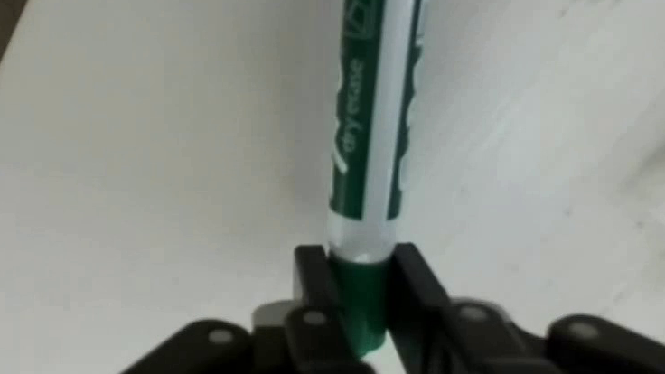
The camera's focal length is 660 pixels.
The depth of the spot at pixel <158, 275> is 193 millimeters.
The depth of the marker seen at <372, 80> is 139 millimeters.
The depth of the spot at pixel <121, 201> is 181 millimeters.
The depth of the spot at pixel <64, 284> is 191 millimeters.
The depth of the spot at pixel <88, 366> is 206 millimeters.
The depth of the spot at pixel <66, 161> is 174 millimeters.
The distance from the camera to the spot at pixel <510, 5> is 167 millimeters.
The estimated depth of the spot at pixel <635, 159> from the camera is 188 millimeters.
